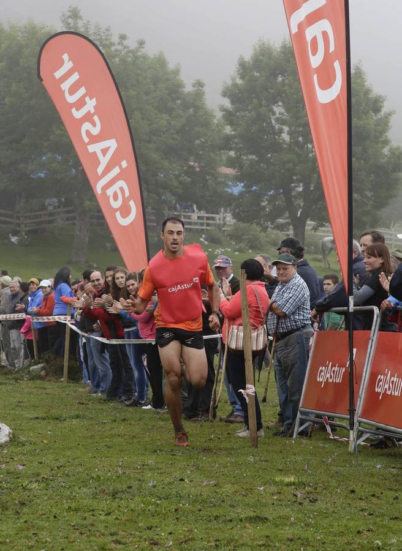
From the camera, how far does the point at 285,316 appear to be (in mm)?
8852

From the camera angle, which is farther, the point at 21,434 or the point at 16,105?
the point at 16,105

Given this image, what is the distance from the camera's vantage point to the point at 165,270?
8.32m

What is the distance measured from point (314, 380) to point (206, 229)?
5470 cm

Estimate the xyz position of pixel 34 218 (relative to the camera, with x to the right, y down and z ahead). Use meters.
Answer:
(-11.67, -4.02, 56.97)

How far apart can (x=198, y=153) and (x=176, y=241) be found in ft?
189

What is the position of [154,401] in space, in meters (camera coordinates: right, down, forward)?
(-0.65, 1.77, 11.34)

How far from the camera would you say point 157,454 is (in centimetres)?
757

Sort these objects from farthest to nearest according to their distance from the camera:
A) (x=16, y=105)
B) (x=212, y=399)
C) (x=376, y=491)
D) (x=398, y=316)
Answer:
(x=16, y=105)
(x=212, y=399)
(x=398, y=316)
(x=376, y=491)

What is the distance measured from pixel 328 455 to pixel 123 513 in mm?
2812

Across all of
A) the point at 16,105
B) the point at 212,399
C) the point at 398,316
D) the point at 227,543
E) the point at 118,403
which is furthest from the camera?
the point at 16,105

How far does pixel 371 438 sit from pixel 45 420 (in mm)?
4015

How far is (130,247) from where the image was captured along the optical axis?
12.8 meters

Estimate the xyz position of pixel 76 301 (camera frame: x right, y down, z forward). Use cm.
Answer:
(-206, 43, 1340)

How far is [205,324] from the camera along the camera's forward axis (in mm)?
11023

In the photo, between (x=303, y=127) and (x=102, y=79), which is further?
(x=303, y=127)

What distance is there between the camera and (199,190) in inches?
2571

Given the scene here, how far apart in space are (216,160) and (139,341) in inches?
2148

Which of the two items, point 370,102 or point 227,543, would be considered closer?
point 227,543

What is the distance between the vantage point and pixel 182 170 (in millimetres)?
62562

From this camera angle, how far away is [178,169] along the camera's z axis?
6022 centimetres

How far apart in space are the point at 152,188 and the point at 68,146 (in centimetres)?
754

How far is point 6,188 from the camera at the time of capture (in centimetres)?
5691
